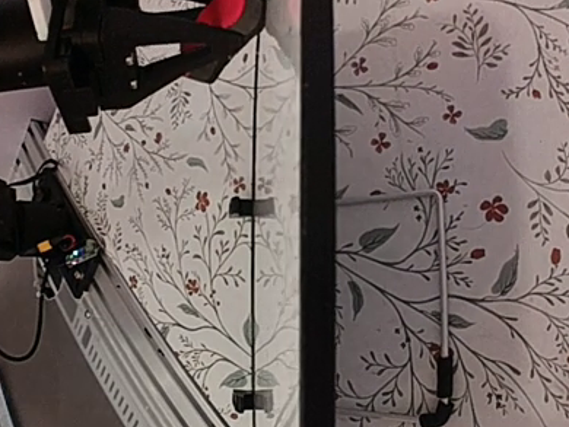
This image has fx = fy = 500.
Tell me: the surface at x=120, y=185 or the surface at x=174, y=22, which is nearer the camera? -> The surface at x=174, y=22 is closest.
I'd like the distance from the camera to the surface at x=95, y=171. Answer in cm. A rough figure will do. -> Approximately 56 cm.
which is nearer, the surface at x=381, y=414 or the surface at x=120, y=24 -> The surface at x=120, y=24, it seems.
